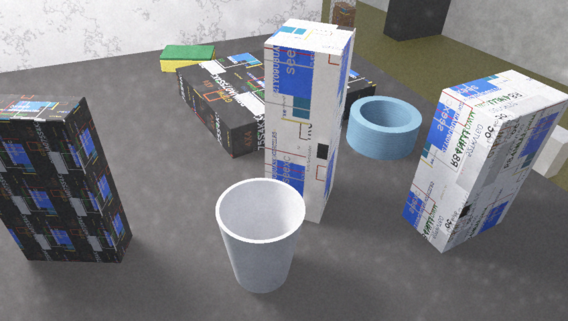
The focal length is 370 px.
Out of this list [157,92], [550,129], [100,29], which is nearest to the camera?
[550,129]

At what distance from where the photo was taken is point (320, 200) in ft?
1.369

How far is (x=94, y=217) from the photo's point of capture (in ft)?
1.139

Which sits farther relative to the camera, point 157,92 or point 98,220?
point 157,92

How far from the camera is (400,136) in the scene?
20.25 inches

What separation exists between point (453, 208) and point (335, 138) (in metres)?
0.139

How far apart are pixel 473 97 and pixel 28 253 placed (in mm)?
460

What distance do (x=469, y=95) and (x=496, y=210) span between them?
156mm

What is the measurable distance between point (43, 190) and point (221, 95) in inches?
11.69

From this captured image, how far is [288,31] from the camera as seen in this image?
0.348m

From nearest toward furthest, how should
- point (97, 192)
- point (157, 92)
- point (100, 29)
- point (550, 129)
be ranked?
point (97, 192), point (550, 129), point (157, 92), point (100, 29)

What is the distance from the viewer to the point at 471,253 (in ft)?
1.357

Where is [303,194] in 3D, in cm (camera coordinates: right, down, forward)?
(2.2, 3.9, 42.1)

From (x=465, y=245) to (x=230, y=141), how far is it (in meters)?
0.320

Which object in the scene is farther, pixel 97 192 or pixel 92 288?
pixel 92 288

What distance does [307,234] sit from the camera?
42.9 centimetres

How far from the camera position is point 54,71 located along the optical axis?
28.77 inches

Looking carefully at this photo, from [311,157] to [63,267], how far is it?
0.914 ft

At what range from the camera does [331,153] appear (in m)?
0.406

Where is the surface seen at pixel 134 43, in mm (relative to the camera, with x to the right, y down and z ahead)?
(-316, -250, 796)

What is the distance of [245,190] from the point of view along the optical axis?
363 millimetres

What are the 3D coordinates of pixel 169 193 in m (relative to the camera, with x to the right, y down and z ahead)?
(-0.145, 0.042, 0.474)

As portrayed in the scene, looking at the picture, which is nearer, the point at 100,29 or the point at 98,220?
the point at 98,220
